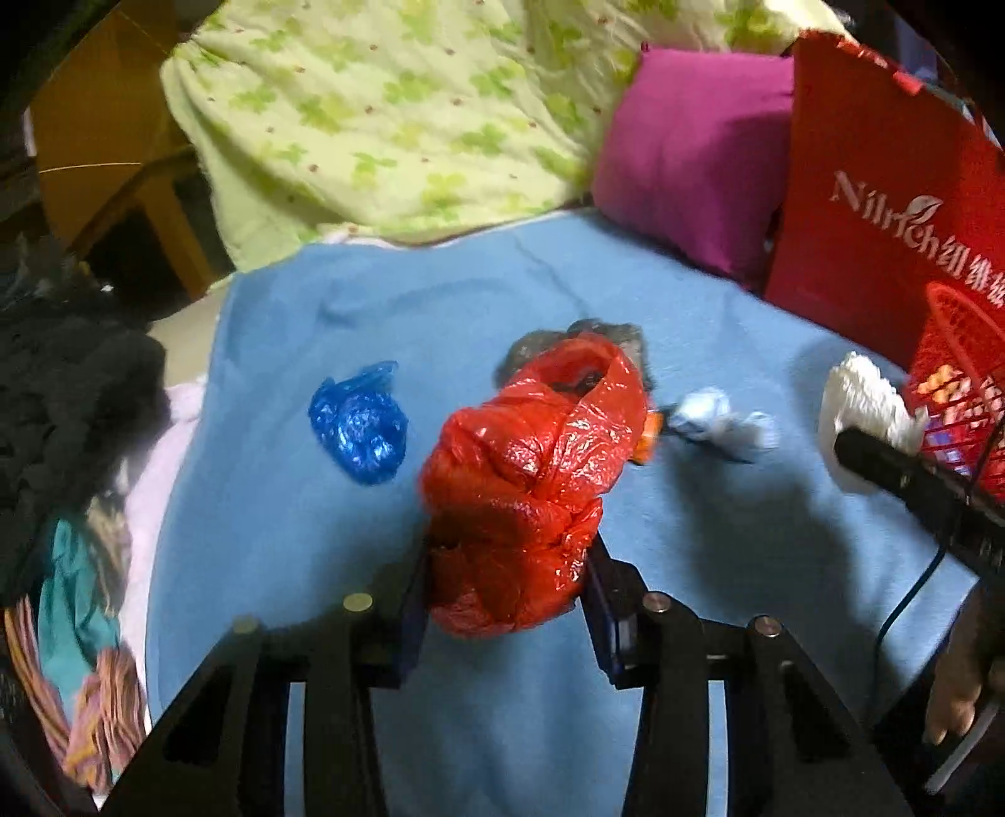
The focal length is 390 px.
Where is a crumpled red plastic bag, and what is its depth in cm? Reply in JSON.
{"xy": [534, 465], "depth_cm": 9.9}
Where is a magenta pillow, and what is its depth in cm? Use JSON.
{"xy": [691, 150], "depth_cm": 33.3}
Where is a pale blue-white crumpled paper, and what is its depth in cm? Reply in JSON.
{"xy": [722, 421], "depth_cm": 24.6}
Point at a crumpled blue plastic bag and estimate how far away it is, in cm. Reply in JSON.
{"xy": [357, 424], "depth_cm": 28.4}
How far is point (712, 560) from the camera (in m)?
0.203
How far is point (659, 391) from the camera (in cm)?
29.5
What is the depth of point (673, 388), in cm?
29.5
